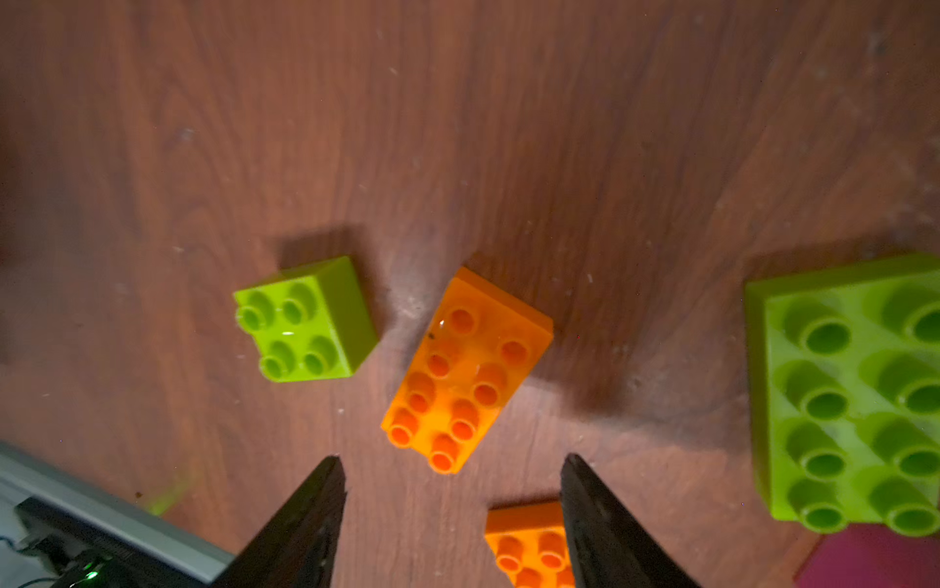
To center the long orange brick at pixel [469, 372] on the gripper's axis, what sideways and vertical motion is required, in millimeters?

The sideways and vertical offset from the gripper's axis to the long orange brick at pixel [469, 372] is 3 millimeters to the right and 22 millimeters up.

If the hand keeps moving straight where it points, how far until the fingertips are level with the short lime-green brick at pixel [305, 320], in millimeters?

Along where the gripper points, the separation between its tips and the short lime-green brick at pixel [305, 320] is 18 millimeters.

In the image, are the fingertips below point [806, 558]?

No.

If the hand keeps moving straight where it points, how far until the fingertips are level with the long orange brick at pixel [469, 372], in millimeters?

Along where the gripper points, the separation between its tips and the long orange brick at pixel [469, 372] is 16 millimeters.

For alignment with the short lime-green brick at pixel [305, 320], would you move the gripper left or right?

The short lime-green brick at pixel [305, 320] lies to the gripper's left.

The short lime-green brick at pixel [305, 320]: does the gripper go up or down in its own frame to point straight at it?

In the tool frame, the vertical direction toward the short lime-green brick at pixel [305, 320] is up.

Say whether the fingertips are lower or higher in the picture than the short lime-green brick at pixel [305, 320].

The fingertips are lower in the picture.

